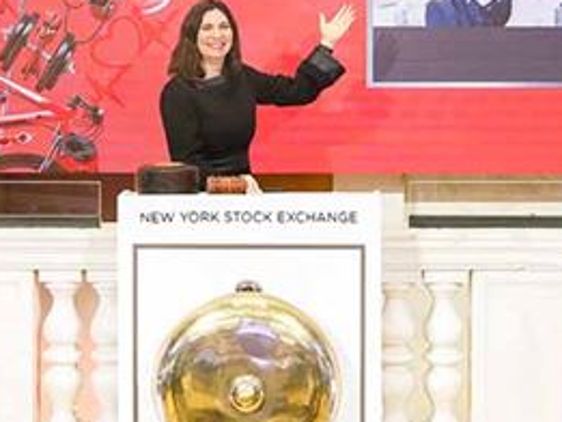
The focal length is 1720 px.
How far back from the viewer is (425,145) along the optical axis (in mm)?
7365

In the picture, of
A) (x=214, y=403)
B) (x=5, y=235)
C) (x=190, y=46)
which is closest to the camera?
(x=214, y=403)

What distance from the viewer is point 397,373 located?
14.8 feet

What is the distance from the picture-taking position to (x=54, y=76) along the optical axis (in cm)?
736

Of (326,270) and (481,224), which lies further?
(481,224)

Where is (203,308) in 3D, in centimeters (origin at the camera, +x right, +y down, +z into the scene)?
(-16, 20, 349)

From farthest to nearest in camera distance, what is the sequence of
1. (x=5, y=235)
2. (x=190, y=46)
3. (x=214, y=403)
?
(x=190, y=46) > (x=5, y=235) > (x=214, y=403)

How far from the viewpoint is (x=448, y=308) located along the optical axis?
4515 millimetres

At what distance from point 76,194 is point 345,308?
1.21 meters

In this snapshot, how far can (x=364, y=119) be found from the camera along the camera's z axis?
7345 mm

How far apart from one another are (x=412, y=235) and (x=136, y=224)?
106cm

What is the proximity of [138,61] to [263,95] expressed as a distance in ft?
2.87

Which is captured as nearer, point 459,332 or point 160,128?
point 459,332

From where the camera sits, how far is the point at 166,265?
362 cm

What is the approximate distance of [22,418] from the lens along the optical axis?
4.54 metres

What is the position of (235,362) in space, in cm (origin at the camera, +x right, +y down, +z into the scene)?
(-9, 30, 337)

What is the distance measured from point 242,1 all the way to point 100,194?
2936 millimetres

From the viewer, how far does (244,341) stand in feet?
11.1

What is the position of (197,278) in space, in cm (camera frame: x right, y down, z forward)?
(-18, 14, 362)

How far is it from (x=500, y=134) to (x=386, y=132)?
0.49m

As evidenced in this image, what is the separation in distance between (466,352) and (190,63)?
6.91 feet

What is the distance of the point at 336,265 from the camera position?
3.62 m

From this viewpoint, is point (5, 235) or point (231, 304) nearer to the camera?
point (231, 304)
